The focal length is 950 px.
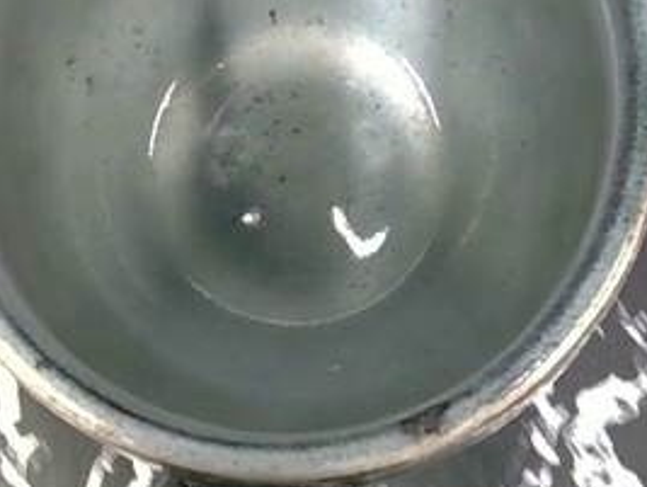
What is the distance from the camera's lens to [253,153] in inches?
5.49

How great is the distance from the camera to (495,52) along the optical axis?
5.00 inches

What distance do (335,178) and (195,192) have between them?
0.020 metres

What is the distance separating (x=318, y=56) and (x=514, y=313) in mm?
50

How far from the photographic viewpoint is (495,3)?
0.409 feet

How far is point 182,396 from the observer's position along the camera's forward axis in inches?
4.52

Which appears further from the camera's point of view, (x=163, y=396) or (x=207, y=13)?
(x=207, y=13)

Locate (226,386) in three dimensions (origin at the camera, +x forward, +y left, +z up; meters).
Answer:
(0.120, 0.012, -0.018)

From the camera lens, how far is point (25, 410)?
321mm

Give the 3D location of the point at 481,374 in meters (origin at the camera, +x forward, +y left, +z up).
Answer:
(0.099, -0.016, -0.014)

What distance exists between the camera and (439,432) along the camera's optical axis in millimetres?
96

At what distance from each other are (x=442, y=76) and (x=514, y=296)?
3.6 cm

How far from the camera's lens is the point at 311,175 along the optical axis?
139 mm

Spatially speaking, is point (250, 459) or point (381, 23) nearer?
point (250, 459)

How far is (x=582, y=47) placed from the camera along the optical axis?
0.114m

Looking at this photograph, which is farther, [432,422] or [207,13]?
[207,13]

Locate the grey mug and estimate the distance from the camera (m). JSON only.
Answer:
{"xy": [282, 127], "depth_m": 0.140}
